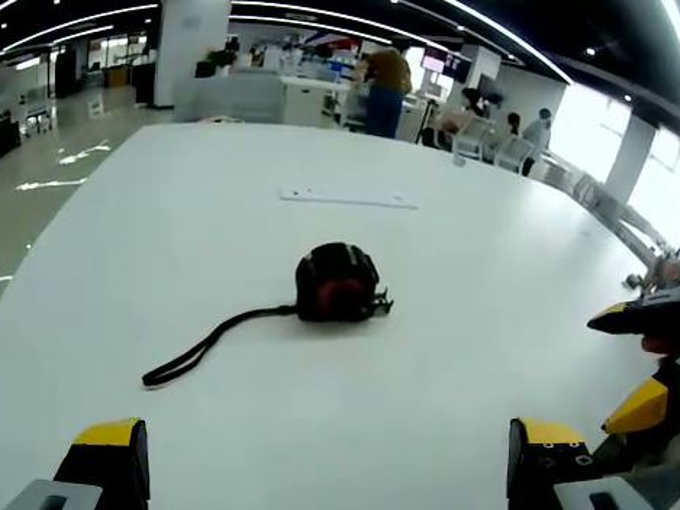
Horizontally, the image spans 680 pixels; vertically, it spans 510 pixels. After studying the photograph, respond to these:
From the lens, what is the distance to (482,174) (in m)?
1.139

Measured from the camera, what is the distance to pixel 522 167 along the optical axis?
3.530 m

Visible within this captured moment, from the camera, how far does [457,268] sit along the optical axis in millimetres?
498

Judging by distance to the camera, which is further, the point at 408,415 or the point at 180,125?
the point at 180,125

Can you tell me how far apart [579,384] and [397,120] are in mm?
3125

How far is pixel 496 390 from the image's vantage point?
1.002 feet

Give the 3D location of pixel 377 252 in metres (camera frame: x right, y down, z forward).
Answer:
(0.059, -0.004, 0.483)

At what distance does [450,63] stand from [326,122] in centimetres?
180.1

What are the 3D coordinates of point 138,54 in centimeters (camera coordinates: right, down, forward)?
(-374.9, -383.7, 393.5)

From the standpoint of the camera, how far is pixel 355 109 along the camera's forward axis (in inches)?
126.76

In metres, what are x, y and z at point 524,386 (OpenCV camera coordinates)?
(0.234, 0.163, 0.315)

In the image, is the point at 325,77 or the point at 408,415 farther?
the point at 325,77

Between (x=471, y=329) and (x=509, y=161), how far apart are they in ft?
12.583

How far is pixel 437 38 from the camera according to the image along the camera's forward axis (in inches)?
225.56

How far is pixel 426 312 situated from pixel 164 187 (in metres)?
0.522

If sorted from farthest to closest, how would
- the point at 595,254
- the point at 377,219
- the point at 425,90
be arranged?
1. the point at 425,90
2. the point at 595,254
3. the point at 377,219

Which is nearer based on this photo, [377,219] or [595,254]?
[377,219]

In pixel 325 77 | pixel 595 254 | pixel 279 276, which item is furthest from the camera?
pixel 325 77

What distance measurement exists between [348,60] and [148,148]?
20.432 feet

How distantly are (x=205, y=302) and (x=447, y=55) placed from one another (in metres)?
4.074

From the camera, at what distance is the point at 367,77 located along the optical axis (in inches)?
114.56

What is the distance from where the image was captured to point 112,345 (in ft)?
0.821

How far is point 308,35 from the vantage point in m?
5.457
